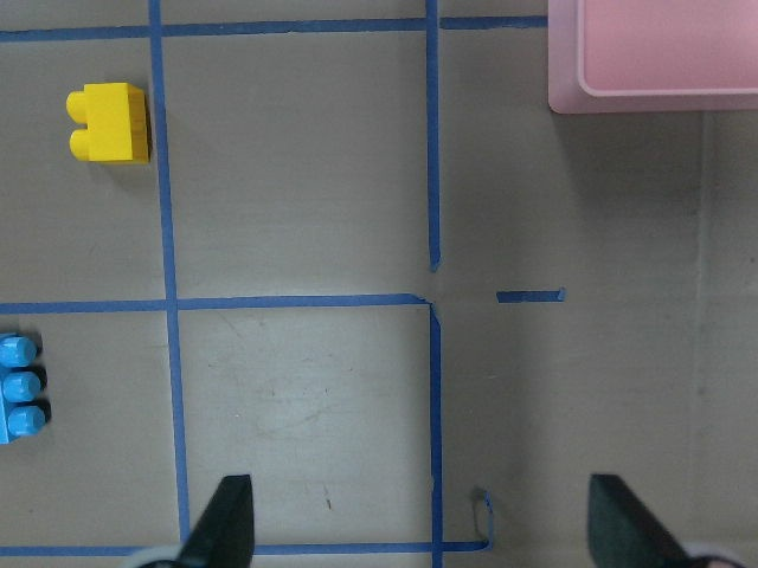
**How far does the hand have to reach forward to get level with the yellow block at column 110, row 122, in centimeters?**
Approximately 31.4 centimeters.

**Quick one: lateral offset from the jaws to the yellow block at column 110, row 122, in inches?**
My estimate is 9.5 inches to the left.

